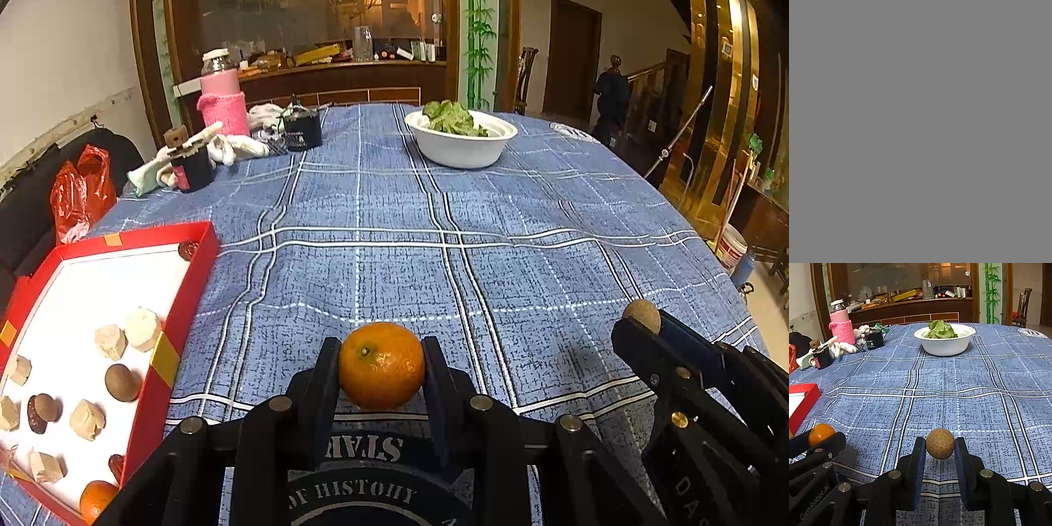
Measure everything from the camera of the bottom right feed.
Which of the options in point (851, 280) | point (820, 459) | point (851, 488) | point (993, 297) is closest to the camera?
point (851, 488)

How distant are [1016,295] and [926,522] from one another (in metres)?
4.275

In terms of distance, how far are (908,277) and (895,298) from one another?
234 millimetres

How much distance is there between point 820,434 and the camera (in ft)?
0.462

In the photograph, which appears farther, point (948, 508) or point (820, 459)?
point (948, 508)

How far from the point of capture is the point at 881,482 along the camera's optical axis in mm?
70

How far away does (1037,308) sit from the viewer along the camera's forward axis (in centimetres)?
327.2

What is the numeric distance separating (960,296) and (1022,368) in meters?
0.938

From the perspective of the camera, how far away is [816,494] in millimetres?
69

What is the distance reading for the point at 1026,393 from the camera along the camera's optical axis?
239 millimetres

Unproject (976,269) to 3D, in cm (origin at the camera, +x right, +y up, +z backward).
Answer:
(35.9, 87.4, -87.2)

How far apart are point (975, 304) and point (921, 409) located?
1083mm

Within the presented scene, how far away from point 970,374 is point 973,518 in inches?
9.58

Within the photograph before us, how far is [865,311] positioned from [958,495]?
1.396 m

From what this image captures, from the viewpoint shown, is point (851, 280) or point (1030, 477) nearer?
point (1030, 477)

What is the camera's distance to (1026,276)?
2901 mm

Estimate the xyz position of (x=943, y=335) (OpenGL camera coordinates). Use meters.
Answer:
(0.050, 0.136, -0.368)

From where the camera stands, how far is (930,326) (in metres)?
0.420

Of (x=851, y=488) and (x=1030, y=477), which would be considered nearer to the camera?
(x=851, y=488)

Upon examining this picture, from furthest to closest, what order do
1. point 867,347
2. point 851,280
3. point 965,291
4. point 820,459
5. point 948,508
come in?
point 851,280, point 965,291, point 867,347, point 948,508, point 820,459

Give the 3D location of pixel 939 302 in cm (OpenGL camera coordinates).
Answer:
(11.9, 66.3, -106.4)

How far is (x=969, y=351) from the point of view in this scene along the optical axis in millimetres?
397

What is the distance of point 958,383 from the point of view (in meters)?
0.282
